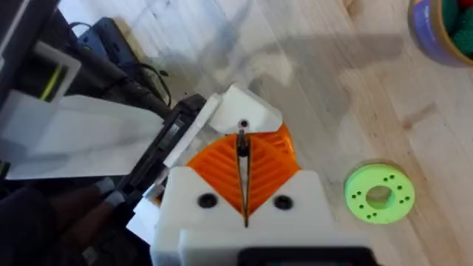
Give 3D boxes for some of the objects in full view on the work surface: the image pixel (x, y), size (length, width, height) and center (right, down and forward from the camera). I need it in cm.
- lime green plastic ring: [400, 199], [8.8, 8.7, 2.1], [20.2, 8.3, 38.4] cm

